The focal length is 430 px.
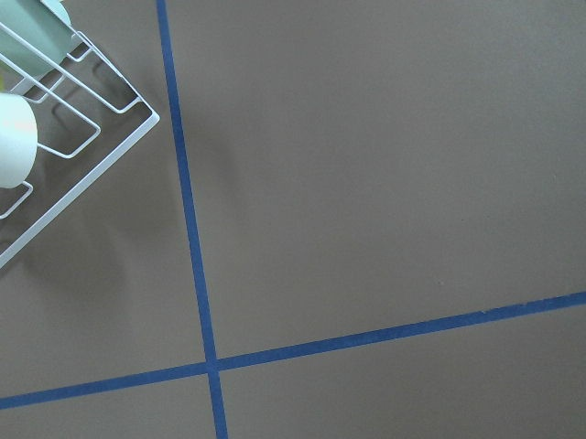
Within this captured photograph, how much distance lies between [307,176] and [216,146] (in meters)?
0.092

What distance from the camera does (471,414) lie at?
0.339 metres

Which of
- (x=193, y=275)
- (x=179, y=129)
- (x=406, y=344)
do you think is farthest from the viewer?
(x=179, y=129)

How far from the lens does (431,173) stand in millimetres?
374

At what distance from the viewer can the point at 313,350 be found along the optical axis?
362mm

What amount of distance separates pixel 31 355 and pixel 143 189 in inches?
7.25

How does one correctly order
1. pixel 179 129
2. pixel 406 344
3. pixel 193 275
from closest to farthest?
pixel 406 344 < pixel 193 275 < pixel 179 129

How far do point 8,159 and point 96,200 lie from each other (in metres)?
0.102

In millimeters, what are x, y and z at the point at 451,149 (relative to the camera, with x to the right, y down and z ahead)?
(139, -64, 375)

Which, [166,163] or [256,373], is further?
[166,163]

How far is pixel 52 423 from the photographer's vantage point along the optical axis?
38.0 centimetres

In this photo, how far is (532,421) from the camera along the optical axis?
33.2cm

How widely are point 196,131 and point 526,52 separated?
310 millimetres

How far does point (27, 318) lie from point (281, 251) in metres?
0.249

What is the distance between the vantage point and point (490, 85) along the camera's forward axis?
0.380 metres

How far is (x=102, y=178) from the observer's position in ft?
1.355

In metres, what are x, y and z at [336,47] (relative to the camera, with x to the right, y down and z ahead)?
(0.041, -0.166, 0.405)

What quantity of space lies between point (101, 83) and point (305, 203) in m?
0.243

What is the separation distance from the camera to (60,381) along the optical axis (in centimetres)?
38.5

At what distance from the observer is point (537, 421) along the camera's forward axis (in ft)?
1.089

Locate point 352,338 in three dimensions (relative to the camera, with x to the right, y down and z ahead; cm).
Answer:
(5.0, 9.9, 36.0)

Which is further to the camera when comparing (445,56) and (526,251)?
(445,56)
